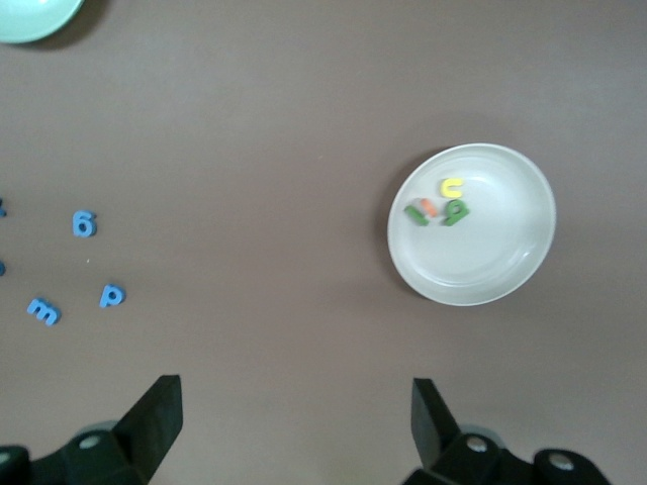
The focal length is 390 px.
Where along the depth axis is the beige plate at (472, 223), counting from the camera? Report lengths in inches. Number only.
Answer: 19.0
Would pixel (472, 450) be more than 8 inches from the camera in this shot?
Answer: No.
Determine whether pixel (420, 354) or pixel (99, 65) is closer to the camera.
Answer: pixel (99, 65)
